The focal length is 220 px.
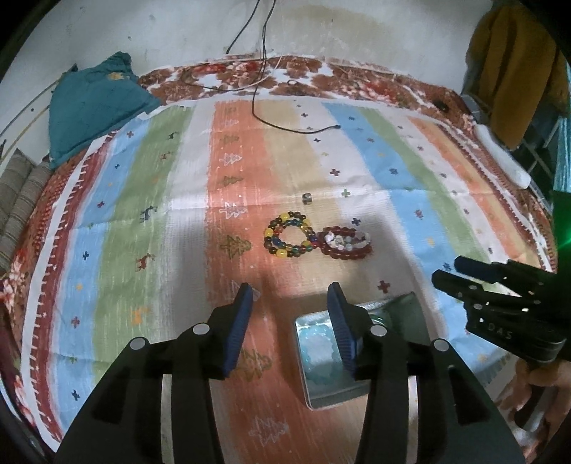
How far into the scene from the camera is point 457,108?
2.417ft

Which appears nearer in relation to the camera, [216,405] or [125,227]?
[216,405]

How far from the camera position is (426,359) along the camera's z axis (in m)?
0.06

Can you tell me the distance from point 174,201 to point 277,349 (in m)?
0.27

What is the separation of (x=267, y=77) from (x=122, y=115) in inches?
20.18

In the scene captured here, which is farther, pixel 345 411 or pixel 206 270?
pixel 206 270

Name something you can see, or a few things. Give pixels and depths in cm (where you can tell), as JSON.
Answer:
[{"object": "multicoloured bead bracelet", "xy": [287, 239]}, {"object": "teal pillow", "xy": [92, 104]}, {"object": "pale blue bead bracelet", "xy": [318, 348]}, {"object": "small dark ring", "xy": [307, 198]}, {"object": "striped cloth", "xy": [142, 200], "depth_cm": 31.6}, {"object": "black cable", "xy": [285, 127]}]

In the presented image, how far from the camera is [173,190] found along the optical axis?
0.33m

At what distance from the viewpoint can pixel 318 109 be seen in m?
0.55

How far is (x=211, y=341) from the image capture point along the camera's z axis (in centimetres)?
7.4

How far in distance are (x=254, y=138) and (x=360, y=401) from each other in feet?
1.63

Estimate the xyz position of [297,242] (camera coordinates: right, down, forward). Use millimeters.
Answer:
(12, 10, 309)

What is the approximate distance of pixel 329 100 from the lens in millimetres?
607

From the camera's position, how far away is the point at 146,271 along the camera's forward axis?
9.98 inches

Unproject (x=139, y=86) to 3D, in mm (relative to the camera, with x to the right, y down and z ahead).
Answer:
(-523, -521, 498)

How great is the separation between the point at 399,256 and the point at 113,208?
0.50m

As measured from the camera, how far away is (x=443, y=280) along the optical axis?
15.5 centimetres
